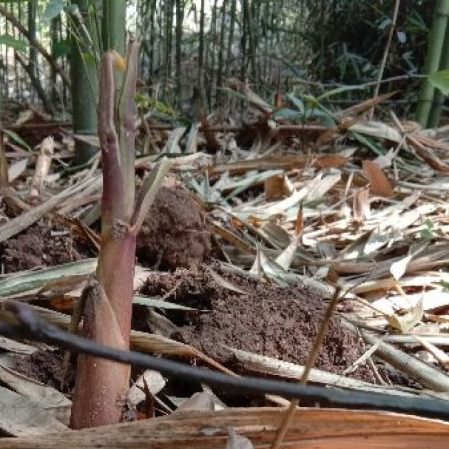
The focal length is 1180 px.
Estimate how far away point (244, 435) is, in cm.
40.2
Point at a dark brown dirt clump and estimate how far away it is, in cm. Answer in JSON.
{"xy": [257, 322], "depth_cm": 50.4}
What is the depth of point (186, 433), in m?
0.407
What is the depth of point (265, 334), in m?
0.499
